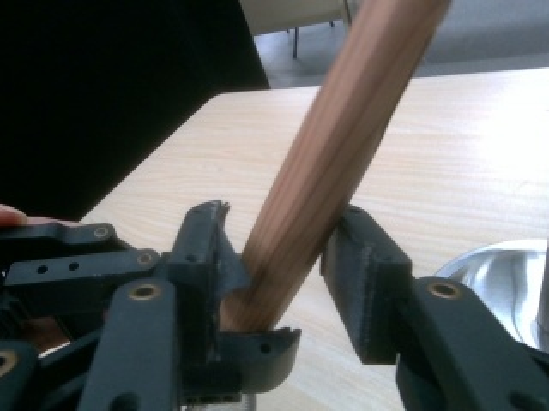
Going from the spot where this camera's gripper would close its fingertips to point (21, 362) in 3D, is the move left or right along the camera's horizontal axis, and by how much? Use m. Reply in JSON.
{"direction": "left", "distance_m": 0.036}

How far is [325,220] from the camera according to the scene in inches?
3.35

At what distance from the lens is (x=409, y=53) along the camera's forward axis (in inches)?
3.13

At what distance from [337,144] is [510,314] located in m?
0.219

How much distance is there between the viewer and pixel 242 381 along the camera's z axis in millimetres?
106

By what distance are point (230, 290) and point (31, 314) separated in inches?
2.83

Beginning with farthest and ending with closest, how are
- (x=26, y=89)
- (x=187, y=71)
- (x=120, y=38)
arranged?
(x=187, y=71) → (x=120, y=38) → (x=26, y=89)

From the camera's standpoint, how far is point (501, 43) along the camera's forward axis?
1.878 metres

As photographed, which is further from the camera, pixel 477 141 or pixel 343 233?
pixel 477 141

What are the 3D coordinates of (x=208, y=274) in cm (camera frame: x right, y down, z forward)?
(-1.3, 1.4, 7.3)

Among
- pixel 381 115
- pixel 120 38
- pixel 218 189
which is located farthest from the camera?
pixel 120 38

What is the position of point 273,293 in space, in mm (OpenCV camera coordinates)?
(-1, 27, 113)

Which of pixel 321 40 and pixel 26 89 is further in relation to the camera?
pixel 321 40

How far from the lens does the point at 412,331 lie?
0.070 metres

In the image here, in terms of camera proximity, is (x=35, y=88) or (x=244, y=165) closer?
(x=244, y=165)

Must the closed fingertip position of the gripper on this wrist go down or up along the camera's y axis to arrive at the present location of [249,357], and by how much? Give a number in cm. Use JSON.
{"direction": "down", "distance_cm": 3.6}

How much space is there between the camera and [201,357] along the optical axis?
0.247 feet

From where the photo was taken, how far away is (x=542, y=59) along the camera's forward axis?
5.535 feet

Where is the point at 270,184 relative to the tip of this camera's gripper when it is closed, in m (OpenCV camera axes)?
(-0.004, -0.031, 0.320)

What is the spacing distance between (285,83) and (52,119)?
59.22 inches

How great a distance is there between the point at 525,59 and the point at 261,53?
171.2cm

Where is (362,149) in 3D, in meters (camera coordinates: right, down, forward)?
(0.018, -0.011, 0.078)

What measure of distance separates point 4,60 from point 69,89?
193 mm

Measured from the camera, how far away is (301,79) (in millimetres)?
2279

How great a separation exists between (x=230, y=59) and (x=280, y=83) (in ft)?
2.199

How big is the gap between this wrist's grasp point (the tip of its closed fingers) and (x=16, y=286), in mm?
86

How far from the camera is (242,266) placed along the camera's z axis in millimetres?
116
